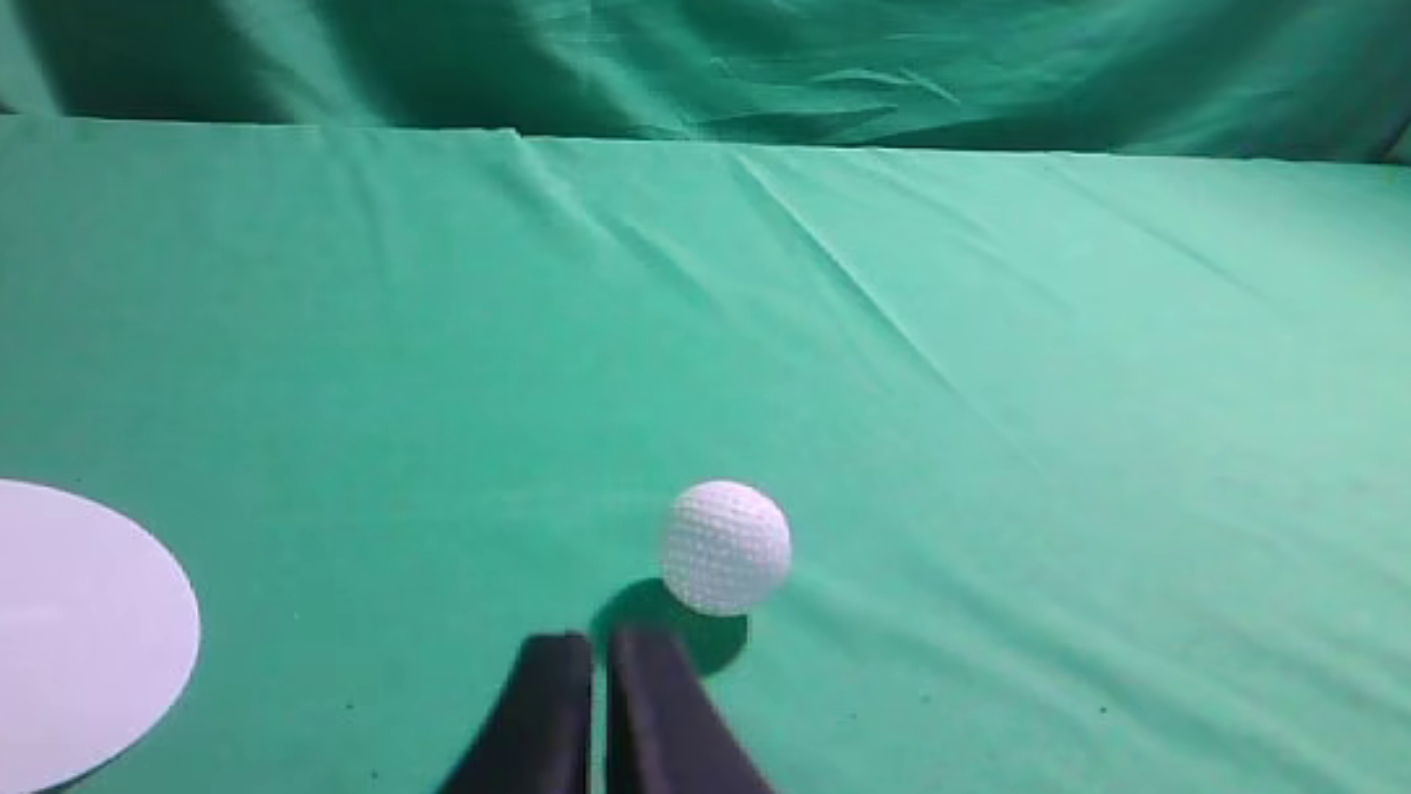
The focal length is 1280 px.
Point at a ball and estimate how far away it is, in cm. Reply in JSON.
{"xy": [727, 550], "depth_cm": 36.8}
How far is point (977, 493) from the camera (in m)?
0.47
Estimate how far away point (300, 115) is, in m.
0.73
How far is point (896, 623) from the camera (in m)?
0.40
